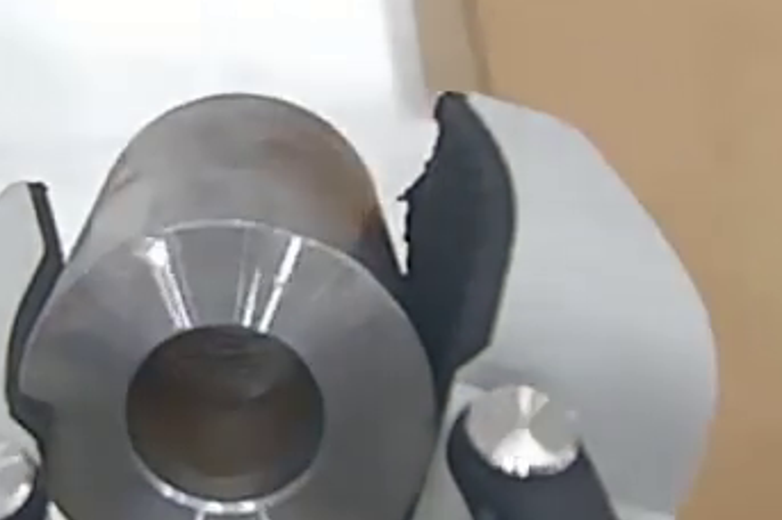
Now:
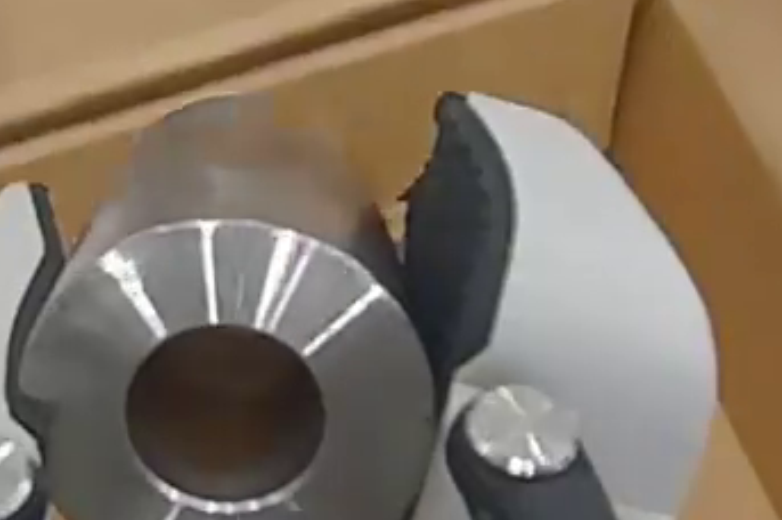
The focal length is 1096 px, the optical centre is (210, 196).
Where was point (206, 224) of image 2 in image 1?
moved
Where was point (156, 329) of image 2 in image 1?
moved
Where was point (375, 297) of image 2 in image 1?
moved
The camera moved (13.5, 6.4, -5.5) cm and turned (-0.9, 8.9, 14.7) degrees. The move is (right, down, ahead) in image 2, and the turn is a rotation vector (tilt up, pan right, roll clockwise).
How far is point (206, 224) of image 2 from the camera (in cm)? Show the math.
In image 1: it moved, so can't triangulate
Depth ≈ 9.4 cm
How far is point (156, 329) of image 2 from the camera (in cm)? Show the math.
In image 1: it moved, so can't triangulate
Depth ≈ 9.5 cm
